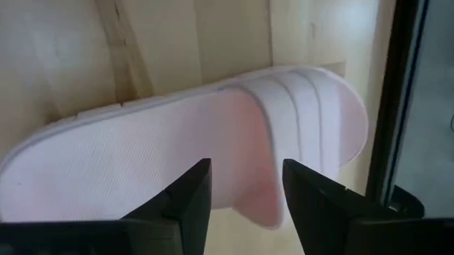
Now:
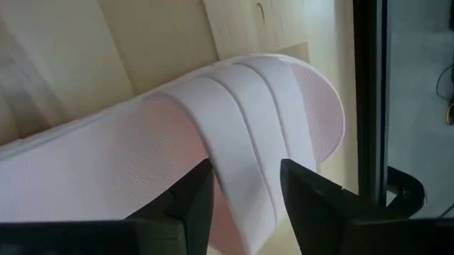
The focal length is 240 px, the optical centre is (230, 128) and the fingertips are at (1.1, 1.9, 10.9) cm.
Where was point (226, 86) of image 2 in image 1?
[287, 89]
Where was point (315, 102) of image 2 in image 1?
[345, 114]
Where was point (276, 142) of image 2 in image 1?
[313, 144]
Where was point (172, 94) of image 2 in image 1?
[248, 88]
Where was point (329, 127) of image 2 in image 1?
[353, 138]
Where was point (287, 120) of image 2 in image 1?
[326, 125]
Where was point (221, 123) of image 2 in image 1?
[282, 118]
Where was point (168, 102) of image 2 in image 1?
[243, 94]
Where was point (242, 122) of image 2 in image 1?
[295, 121]
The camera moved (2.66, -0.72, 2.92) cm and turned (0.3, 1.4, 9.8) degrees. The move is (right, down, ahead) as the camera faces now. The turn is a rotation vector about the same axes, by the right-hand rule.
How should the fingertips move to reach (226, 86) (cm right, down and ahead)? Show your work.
Match in image 1: (287, 89)
Lens distortion: small
With the camera's turn undone = (287, 89) rotated by (-0.3, -1.4, -9.8) degrees = (274, 82)
Disparity in x = 274 − 226 = 48 px
Pixels from centre = 274 − 230 = 44 px
Depth = (focal length × move right − pixels from centre × move ahead) / disparity = (240 × 2.66 − 44 × 2.92) / 48 = (638.4 − 128.48) / 48 = 509.92 / 48 = 10.6 cm
Right of the camera = (x − centre x) × depth / focal length = (226 − 230) × 10.6 / 240 = -0.2 cm
Down from the camera = (y − centre y) × depth / focal length = (86 − 128) × 10.6 / 240 = -1.9 cm
From the fingertips = (right, down, depth) − fingertips = (-0.2, -1.9, 10.6) − (1.1, 1.9, 10.9) = (-1.3, -3.8, -0.3) cm
Is that point where the fingertips would close? no
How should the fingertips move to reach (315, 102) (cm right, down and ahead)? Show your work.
Match in image 1: (345, 114)
Lens distortion: small
With the camera's turn undone = (345, 114) rotated by (-0.3, -1.4, -9.8) degrees = (334, 97)
Disparity in x = 334 − 315 = 19 px
Pixels from centre = 334 − 230 = 104 px
Depth = (focal length × move right − pixels from centre × move ahead) / disparity = (240 × 2.66 − 104 × 2.92) / 19 = (638.4 − 303.68) / 19 = 334.72 / 19 = 17.6 cm
Right of the camera = (x − centre x) × depth / focal length = (315 − 230) × 17.6 / 240 = 6.2 cm
Down from the camera = (y − centre y) × depth / focal length = (102 − 128) × 17.6 / 240 = -1.9 cm
From the fingertips = (right, down, depth) − fingertips = (6.2, -1.9, 17.6) − (1.1, 1.9, 10.9) = (5.1, -3.8, 6.7) cm
Is that point where the fingertips would close? no
